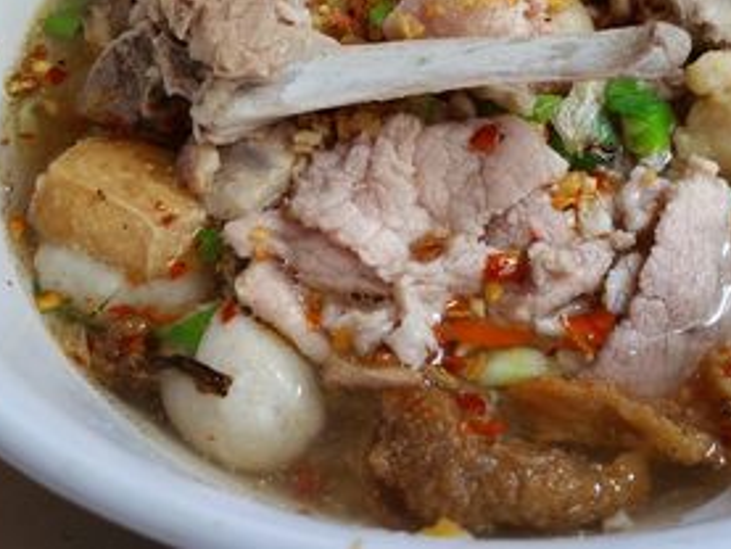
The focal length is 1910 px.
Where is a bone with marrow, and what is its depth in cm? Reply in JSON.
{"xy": [436, 72], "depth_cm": 29.5}
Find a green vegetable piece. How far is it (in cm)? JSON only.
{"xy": [642, 117], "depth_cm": 30.7}
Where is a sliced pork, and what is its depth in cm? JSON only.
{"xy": [708, 299], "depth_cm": 29.2}
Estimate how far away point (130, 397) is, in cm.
28.7
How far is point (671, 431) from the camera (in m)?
0.277
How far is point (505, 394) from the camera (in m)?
0.288
